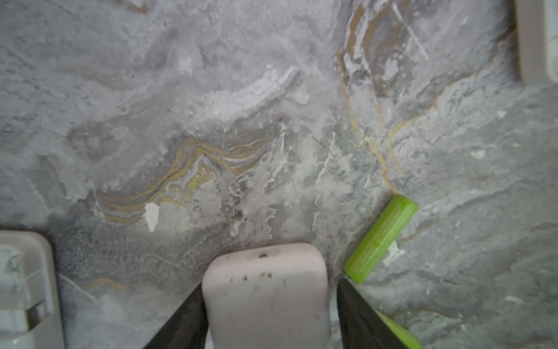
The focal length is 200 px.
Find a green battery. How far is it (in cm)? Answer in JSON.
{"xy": [396, 216], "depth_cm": 8.8}
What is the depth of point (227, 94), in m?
0.083
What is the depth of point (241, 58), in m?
0.081
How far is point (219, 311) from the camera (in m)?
0.081
